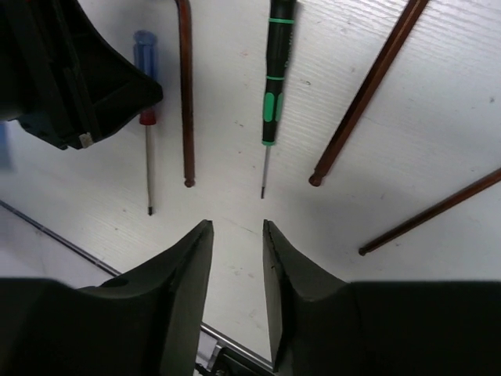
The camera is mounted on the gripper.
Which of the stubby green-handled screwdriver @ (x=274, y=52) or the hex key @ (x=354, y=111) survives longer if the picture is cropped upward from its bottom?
the stubby green-handled screwdriver
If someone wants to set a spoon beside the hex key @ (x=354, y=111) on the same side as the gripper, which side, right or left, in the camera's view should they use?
left
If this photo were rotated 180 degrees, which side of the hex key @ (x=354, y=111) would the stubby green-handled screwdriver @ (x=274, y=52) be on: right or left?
right
